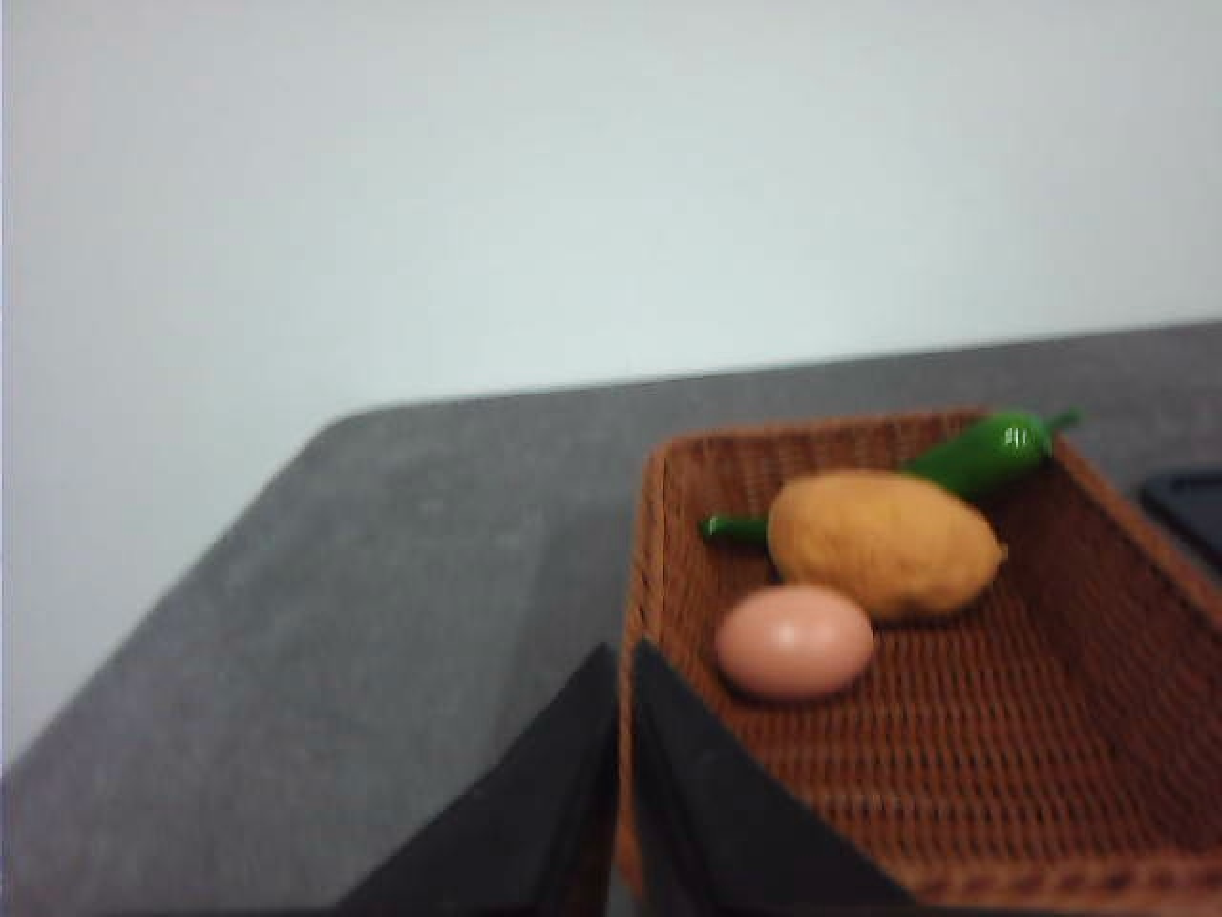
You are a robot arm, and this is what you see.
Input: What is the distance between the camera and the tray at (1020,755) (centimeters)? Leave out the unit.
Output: 29.9
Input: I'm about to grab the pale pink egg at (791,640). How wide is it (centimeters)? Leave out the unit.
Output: 5.8
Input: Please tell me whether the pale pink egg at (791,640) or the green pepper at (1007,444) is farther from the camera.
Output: green pepper
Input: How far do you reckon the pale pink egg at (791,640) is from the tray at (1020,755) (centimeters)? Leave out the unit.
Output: 8.5
